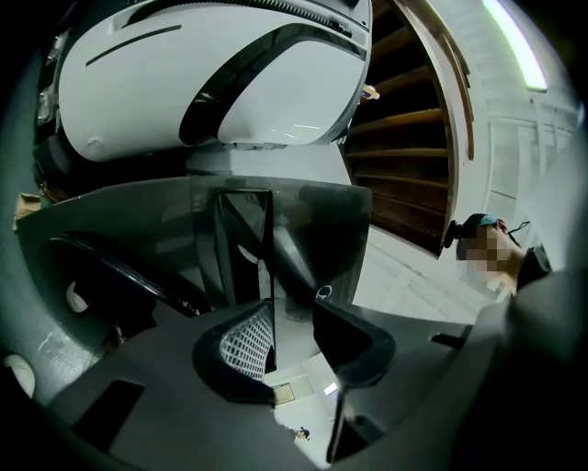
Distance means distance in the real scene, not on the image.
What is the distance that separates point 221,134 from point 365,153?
4.919 feet

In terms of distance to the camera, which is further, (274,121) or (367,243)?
(367,243)

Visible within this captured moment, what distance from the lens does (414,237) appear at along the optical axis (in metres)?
1.351

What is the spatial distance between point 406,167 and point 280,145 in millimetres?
1162

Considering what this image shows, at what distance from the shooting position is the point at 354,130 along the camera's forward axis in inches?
48.03

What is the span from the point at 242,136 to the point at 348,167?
5.618ft

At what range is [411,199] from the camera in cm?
113.8

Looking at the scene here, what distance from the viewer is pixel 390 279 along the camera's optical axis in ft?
5.906

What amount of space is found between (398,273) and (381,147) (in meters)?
1.444

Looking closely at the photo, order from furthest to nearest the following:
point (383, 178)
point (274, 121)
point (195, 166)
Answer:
point (383, 178) → point (195, 166) → point (274, 121)

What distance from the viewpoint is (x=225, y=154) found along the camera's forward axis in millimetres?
1249

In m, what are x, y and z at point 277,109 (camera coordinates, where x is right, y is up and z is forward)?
(-0.039, 0.285, 0.259)

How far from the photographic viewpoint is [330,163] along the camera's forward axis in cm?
161.3

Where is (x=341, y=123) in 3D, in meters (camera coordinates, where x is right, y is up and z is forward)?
(0.137, 0.315, 0.329)

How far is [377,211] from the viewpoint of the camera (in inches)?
68.24

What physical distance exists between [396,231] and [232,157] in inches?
85.07

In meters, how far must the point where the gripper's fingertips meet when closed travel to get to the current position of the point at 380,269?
2.365

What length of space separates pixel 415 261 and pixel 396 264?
0.266 m

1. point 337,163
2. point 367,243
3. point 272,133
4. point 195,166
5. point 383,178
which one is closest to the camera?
point 272,133

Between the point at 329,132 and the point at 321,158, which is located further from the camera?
the point at 321,158

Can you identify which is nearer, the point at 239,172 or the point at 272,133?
the point at 272,133

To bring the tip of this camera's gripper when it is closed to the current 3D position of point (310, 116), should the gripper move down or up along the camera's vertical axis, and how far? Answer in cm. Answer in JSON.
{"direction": "up", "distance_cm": 35.0}

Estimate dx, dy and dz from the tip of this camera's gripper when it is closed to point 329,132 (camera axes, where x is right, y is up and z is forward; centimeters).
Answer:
(9.5, 34.8, 23.7)

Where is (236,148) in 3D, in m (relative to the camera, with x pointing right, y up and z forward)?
(-0.503, 0.744, 1.066)

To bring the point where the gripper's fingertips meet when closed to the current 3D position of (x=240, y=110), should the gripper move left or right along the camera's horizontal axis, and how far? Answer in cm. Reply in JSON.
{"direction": "left", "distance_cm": 12.6}

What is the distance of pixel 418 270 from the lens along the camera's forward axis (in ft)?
3.923

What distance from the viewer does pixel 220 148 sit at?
104.3 cm
